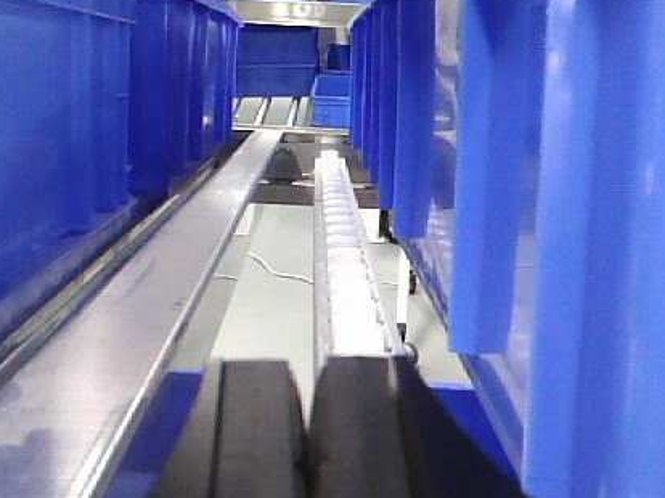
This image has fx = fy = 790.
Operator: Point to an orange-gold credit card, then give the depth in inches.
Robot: Orange-gold credit card not visible
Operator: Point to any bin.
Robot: (656, 156)
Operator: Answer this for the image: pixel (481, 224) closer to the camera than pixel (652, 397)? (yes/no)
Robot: No
